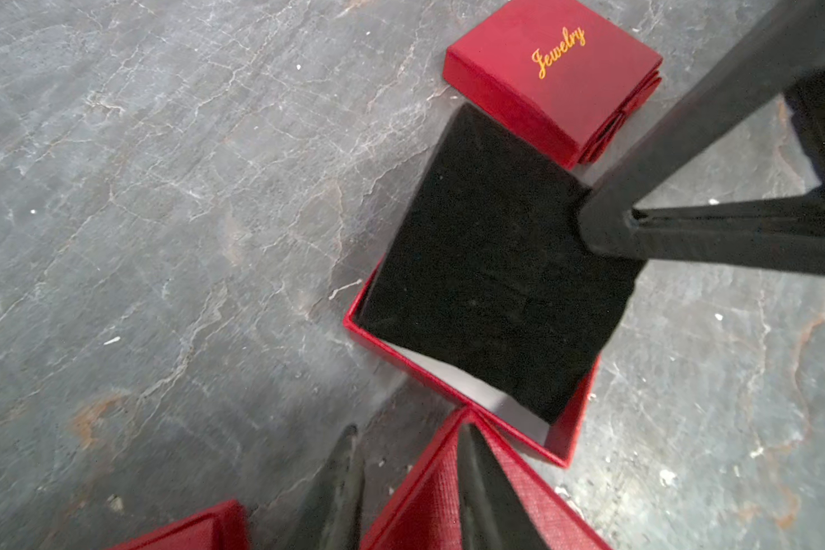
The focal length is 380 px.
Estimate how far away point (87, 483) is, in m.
0.129
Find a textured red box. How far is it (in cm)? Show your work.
Position in the image: (548, 65)
Endpoints: (487, 19), (623, 121)
Apparent span = √((623 − 487)² + (121 − 19)²) = 170 px
Physical span ≈ 8.8 cm
Distance from the camera = focal length × physical span / apparent span = 380 × 8.8 / 170 = 19.7 cm
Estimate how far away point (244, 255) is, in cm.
16.5
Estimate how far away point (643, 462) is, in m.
0.143
